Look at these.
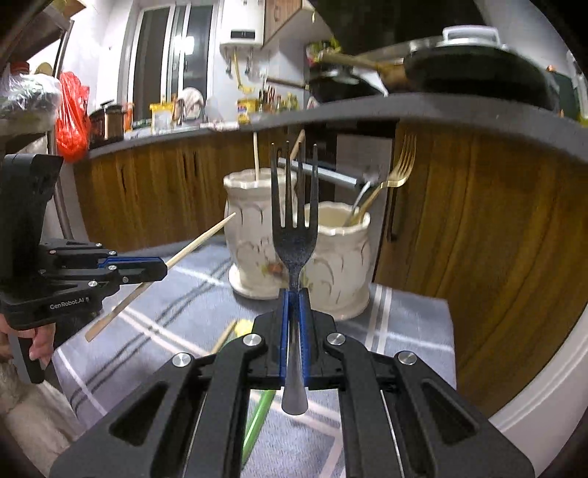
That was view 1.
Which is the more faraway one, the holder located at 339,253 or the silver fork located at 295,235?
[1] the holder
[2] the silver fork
[1] the holder
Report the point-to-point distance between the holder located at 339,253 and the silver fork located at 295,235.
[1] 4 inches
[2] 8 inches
[1] 4 inches
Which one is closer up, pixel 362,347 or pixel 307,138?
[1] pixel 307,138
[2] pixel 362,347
[2] pixel 362,347
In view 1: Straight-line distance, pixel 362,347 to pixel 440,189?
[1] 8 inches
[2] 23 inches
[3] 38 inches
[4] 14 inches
[4] 14 inches
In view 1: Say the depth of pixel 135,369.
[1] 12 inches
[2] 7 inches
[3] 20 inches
[2] 7 inches
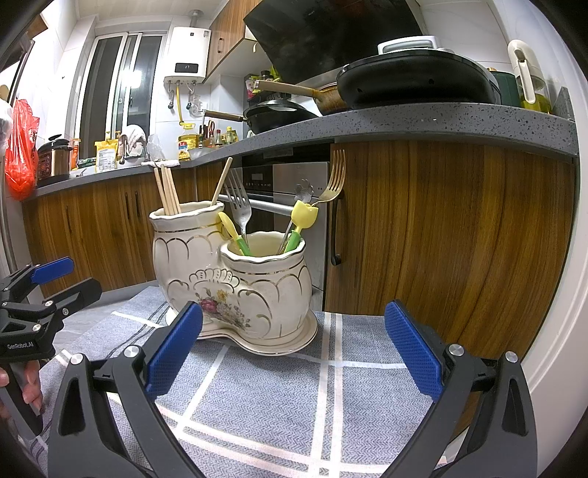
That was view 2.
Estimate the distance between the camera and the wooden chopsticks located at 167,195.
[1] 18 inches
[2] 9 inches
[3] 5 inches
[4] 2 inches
[2] 9 inches
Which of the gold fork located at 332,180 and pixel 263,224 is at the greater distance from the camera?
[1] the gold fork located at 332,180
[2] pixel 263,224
[2] pixel 263,224
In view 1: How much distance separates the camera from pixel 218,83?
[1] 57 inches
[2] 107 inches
[1] 57 inches
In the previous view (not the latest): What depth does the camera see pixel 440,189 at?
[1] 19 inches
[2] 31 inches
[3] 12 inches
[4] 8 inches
[3] 12 inches
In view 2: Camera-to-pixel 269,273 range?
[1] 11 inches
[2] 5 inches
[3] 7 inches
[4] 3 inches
[3] 7 inches
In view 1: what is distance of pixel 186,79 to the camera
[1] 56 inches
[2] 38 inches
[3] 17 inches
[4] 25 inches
[1] 56 inches
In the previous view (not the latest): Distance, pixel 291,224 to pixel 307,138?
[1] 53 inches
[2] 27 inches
[2] 27 inches
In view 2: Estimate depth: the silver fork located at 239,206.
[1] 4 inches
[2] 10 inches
[2] 10 inches
